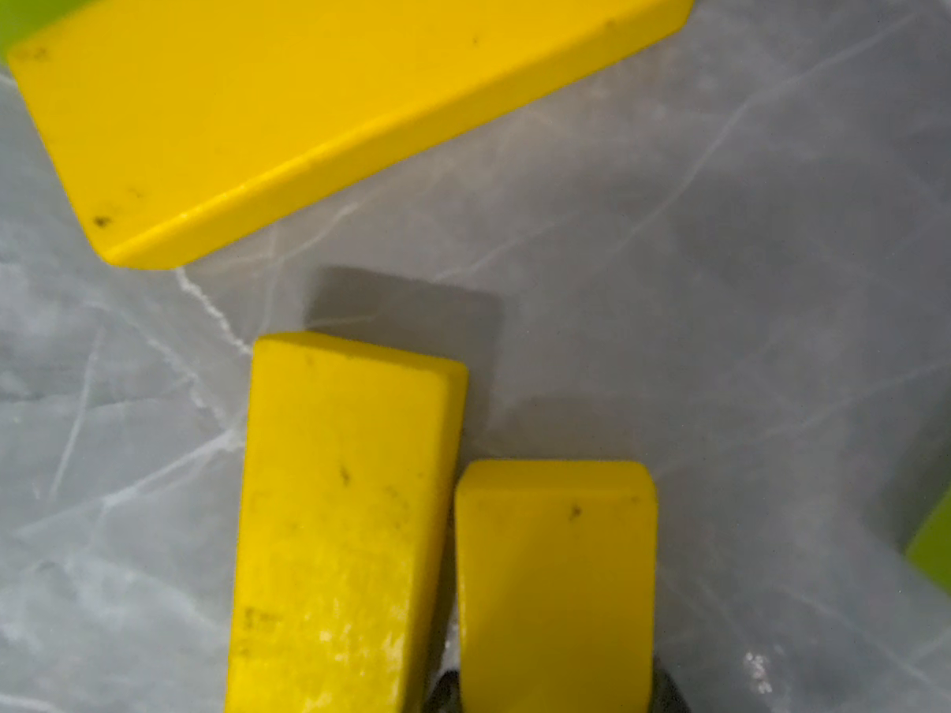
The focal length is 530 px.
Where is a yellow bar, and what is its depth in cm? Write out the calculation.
Location: (356, 412)
Edge pixels: (234, 605), (429, 623)
Span in the image = √((429 - 234)² + (623 - 605)²) = 196 px
Real span ≈ 3.1 cm
Distance from the camera = focal length · real span / span in the image = 530 · 3.1 / 196 = 8.4 cm
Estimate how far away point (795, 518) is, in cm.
9.1
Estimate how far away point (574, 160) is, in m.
0.084
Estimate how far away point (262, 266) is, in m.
0.089
